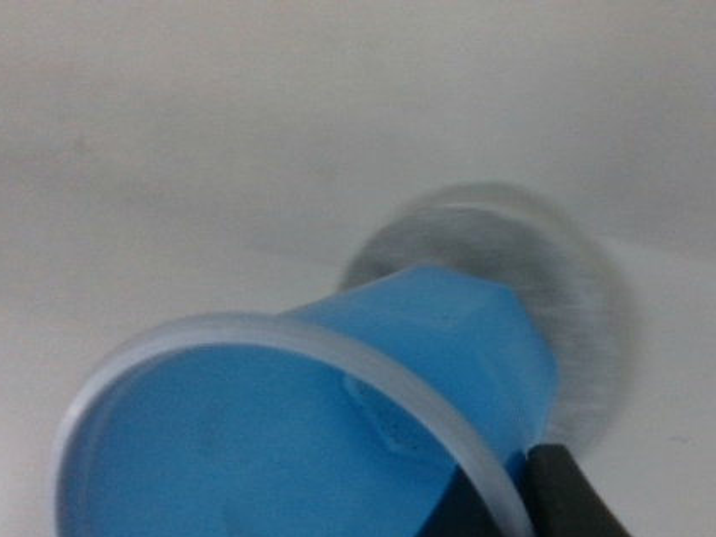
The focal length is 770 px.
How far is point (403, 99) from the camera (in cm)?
21.7
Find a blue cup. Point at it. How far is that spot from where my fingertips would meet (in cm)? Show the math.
Where the fingertips would meet: pixel (507, 517), depth ≈ 11.9 cm
Blue cup: pixel (254, 476), depth ≈ 16.3 cm
Forward = object depth - fingertip depth = 16.3 - 11.9 = 4.4 cm
Right of the fingertips ≈ -5.1 cm
Down from the fingertips ≈ 0.3 cm
Distance = sqrt(forward^2 + right^2 + down^2) = sqrt(4.4^2 + (-5.1)^2 + 0.3^2) = 6.7 cm
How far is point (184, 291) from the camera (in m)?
0.24
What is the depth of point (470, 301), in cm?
20.1
